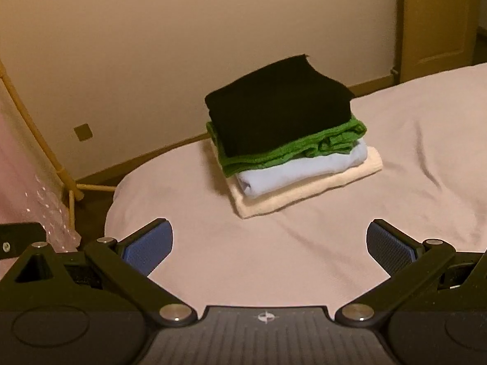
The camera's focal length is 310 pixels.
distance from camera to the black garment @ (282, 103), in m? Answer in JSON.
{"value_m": 0.576}
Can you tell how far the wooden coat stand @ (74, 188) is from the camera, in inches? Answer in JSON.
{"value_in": 51.5}
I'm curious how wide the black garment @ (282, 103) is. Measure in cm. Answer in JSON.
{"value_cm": 25.8}
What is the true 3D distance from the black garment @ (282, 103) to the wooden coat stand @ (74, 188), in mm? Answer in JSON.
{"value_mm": 1272}
